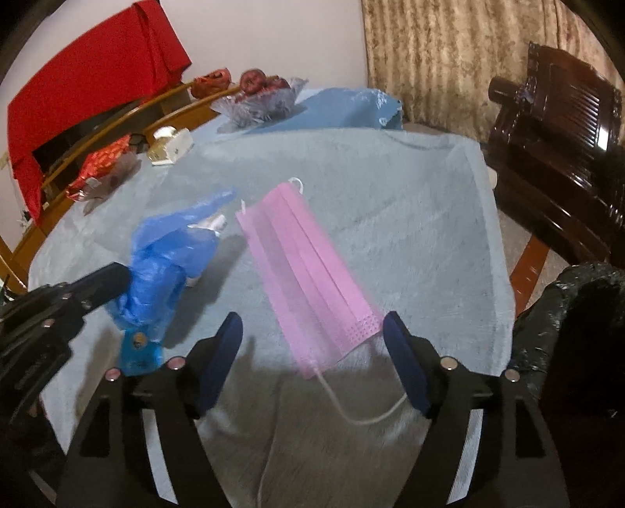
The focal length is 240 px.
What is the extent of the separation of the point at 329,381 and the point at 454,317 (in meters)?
0.089

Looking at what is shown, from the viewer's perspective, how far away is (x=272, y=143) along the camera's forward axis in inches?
14.17

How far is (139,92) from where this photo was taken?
75.8cm

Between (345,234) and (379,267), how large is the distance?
0.047 meters

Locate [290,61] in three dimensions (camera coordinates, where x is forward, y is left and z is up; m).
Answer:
(1.400, 0.180, 1.503)

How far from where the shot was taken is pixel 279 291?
0.592ft

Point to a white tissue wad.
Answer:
(213,225)

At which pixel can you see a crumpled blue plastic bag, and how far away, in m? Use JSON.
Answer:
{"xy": [164, 266], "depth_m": 0.127}

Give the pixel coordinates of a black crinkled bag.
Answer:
(578,313)

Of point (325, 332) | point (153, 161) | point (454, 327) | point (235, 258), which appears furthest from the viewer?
point (153, 161)

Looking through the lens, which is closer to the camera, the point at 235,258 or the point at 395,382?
the point at 395,382

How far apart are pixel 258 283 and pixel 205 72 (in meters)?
1.694

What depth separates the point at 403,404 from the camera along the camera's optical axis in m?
0.111

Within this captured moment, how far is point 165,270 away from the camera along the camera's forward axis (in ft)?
0.416

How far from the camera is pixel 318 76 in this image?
160.6cm

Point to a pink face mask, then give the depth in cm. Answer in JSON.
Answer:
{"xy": [309, 270], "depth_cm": 18.6}

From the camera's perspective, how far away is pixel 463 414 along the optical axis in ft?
0.153

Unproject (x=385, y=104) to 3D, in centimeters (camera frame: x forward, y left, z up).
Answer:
(69.7, -25.5, 53.4)

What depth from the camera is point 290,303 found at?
173mm

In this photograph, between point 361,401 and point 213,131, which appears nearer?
point 361,401

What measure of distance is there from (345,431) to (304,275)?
11.7cm
